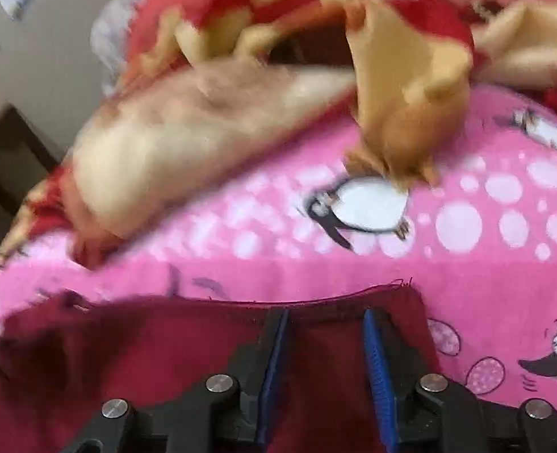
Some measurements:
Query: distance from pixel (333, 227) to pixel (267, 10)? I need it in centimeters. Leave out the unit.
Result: 26.5
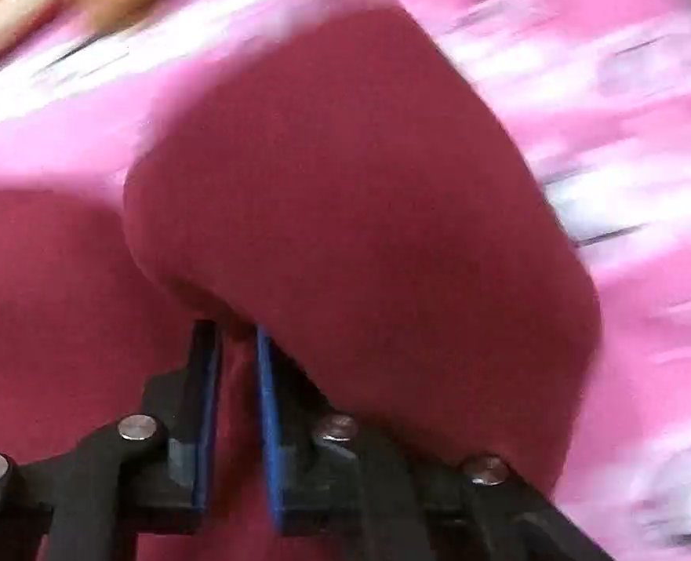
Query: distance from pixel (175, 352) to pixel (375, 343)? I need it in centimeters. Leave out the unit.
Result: 6.6
